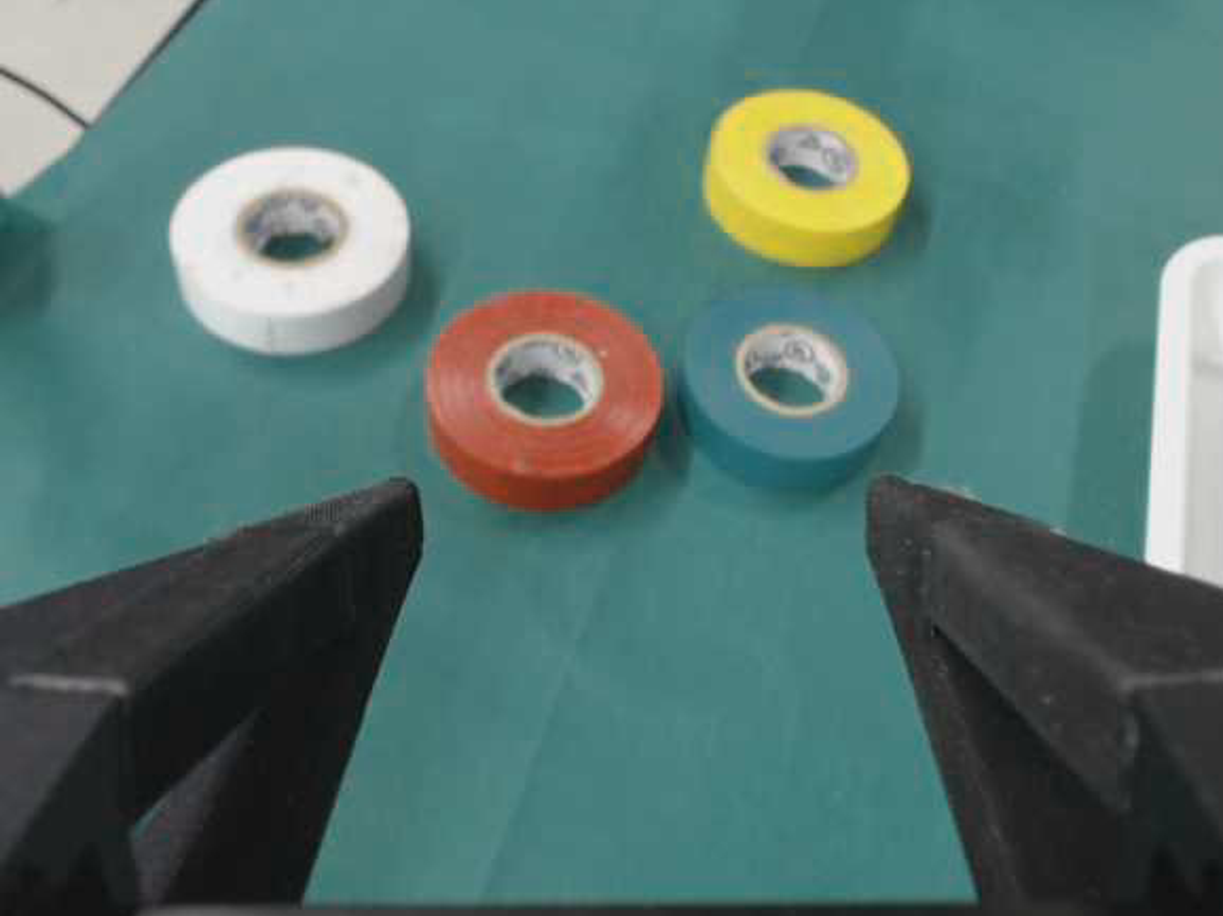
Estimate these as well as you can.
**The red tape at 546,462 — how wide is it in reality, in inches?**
Roughly 2.8 in.

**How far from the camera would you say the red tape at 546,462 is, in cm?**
Roughly 40.0 cm.

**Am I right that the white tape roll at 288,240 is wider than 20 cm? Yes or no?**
No.

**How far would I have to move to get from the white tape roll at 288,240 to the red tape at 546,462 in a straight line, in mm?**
Roughly 130 mm.

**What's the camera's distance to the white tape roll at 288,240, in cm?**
Roughly 45.7 cm.

